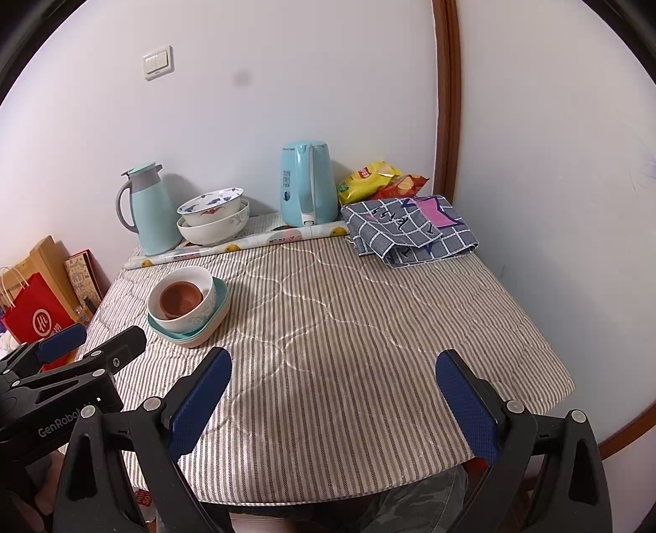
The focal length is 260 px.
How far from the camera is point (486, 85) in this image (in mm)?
445

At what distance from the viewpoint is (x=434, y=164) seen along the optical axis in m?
0.742

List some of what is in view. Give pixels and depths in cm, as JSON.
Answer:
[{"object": "teal thermos jug", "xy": [146, 210], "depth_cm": 52.9}, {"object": "blue-patterned bowl", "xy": [211, 208], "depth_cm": 53.0}, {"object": "folded checked cloth", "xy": [409, 229], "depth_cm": 53.8}, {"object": "larger white bowl", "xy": [213, 232], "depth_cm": 54.3}, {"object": "blue kettle", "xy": [308, 183], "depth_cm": 51.3}]

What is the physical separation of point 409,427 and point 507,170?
58.6cm

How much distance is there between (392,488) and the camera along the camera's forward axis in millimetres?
198

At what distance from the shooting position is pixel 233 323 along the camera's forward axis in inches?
15.74

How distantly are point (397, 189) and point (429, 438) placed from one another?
21.13 inches

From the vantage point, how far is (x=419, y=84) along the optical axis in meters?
0.589

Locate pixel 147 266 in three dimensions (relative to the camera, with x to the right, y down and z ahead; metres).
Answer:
(-0.466, -0.007, 0.553)

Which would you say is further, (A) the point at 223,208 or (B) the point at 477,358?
(A) the point at 223,208

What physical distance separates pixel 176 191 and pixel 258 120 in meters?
0.314

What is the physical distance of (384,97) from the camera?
60.7 centimetres

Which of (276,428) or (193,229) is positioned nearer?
(276,428)

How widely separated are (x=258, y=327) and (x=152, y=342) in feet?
0.672

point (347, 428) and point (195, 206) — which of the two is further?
point (195, 206)

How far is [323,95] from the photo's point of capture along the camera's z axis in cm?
58.6

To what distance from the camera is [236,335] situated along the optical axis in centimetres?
38.1

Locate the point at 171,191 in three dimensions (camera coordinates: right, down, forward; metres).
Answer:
(-0.465, -0.228, 0.646)
